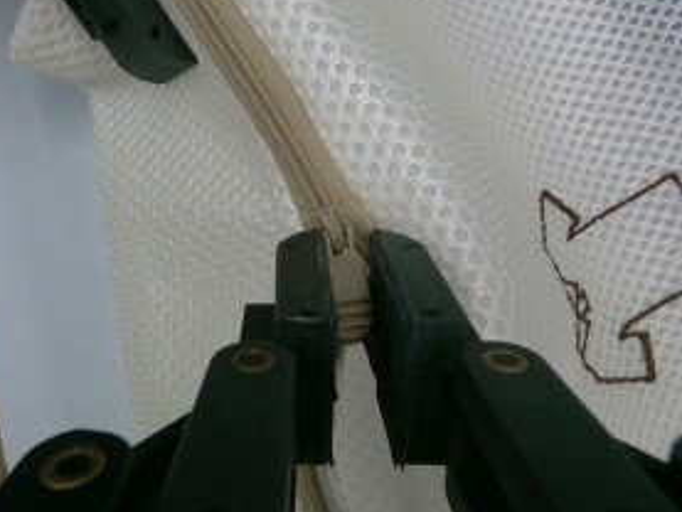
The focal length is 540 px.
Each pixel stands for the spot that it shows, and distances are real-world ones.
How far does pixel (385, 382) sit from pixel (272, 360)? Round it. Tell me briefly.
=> It's about 2 cm.
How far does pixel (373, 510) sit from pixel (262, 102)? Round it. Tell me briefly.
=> It's about 8 cm.
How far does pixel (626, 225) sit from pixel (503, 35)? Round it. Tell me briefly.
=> It's about 7 cm.
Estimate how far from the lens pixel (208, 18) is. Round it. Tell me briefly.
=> It's roughly 10 cm from the lens.
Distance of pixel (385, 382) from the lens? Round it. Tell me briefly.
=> I'd say 8 cm.
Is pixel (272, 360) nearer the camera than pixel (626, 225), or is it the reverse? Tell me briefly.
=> Pixel (272, 360) is in front.
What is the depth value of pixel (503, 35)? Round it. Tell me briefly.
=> Maybe 18 cm.
